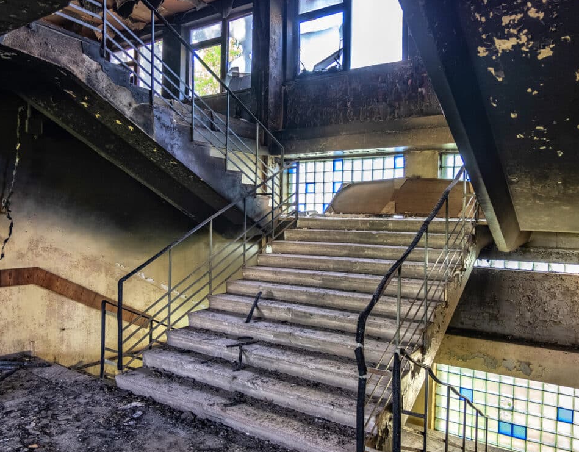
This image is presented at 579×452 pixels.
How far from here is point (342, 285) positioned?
16.8 ft

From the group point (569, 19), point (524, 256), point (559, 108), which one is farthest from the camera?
point (524, 256)

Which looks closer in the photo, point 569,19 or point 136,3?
point 569,19

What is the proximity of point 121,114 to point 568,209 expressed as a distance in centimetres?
498

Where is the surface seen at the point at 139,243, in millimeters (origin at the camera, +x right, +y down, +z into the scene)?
(-2783, 317, 7858)

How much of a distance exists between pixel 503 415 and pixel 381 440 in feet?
14.8

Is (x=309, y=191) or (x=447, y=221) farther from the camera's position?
(x=309, y=191)

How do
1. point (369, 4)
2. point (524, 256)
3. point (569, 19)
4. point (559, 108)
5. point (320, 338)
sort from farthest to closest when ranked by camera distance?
point (369, 4), point (524, 256), point (320, 338), point (559, 108), point (569, 19)

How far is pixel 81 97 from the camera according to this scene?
4940 millimetres

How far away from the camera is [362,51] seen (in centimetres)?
841

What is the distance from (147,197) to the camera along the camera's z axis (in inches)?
311

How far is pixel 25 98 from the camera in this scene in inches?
213

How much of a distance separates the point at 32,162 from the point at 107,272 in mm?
2146

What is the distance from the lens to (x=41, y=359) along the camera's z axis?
586cm

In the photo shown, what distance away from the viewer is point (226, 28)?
10.3 metres

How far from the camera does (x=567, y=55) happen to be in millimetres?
2542

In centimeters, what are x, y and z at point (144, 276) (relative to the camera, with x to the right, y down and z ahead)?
(-273, 95, 796)

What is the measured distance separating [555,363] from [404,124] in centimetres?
452

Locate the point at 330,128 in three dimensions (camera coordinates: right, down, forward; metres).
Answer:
(0.83, -1.98, 8.59)

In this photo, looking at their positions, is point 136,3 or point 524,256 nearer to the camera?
point 524,256

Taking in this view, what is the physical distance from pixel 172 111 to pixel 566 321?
5997mm

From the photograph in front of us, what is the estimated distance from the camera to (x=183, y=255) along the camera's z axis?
859 cm

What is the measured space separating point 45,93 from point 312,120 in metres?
5.07
